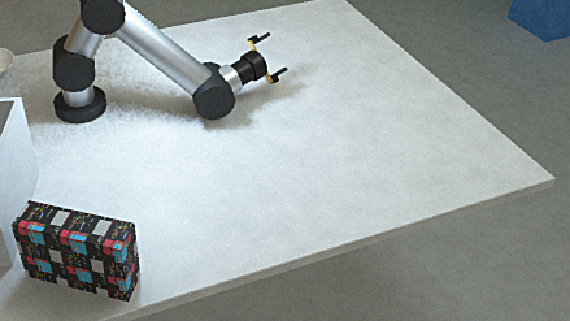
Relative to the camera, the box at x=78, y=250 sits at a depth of 1.04m.
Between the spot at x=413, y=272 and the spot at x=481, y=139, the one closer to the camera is the spot at x=481, y=139.
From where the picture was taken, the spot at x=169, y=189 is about 1.33m away.
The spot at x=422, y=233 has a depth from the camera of 2.47m.
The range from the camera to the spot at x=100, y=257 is 1.04m.
